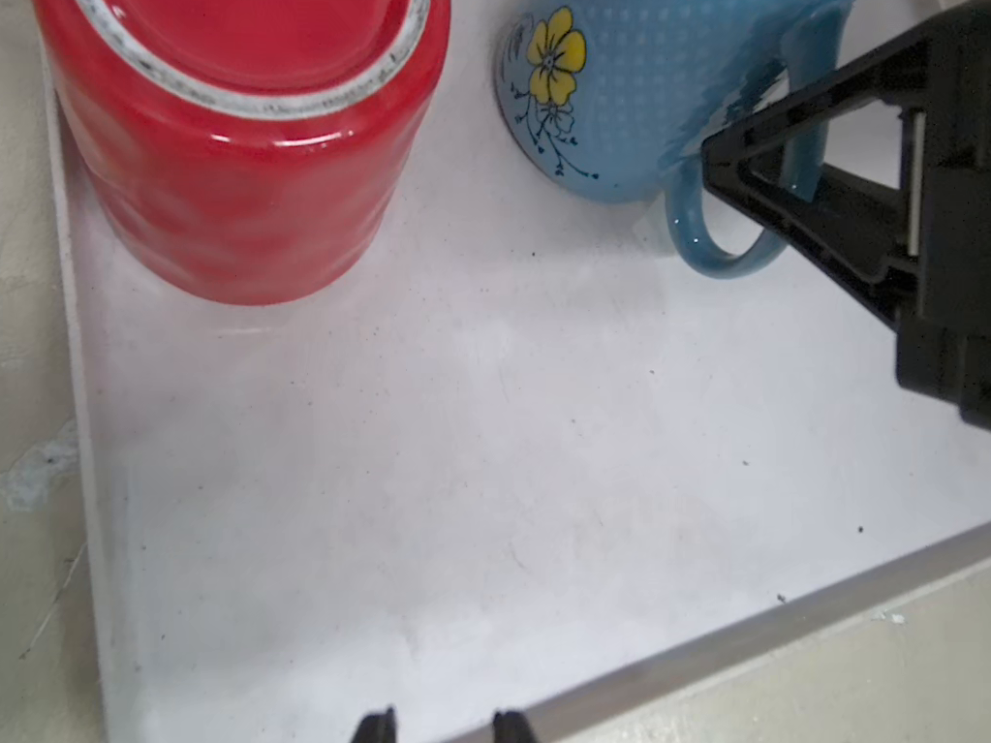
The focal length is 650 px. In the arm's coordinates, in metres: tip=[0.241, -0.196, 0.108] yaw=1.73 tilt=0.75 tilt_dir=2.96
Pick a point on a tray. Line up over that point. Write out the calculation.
Tray: at (467, 485)
Going straight down, the gripper lands at: (355, 588)
Offset right in the image ≈ 0.032 m
Offset up in the image ≈ 0.025 m
Image right, in the arm's axes = (cos(yaw), sin(yaw)) = (cos(1.73), sin(1.73)) = (-0.159, 0.987)
Image up, in the arm's axes = (-sin(yaw), cos(yaw)) = (-0.987, -0.159)
Move = offset right · image right + offset up · image up = 0.032 · (-0.159, 0.987) + 0.025 · (-0.987, -0.159) = (-0.030, 0.028) m
Target = tip + move = (0.241, -0.196) + (-0.030, 0.028) = (0.211, -0.168) m
Length of the move = √((-0.030)² + 0.028²) = 0.041 m
Lined up before moving (within 0.02 m)? 0.041 ≥ 0.02, so no
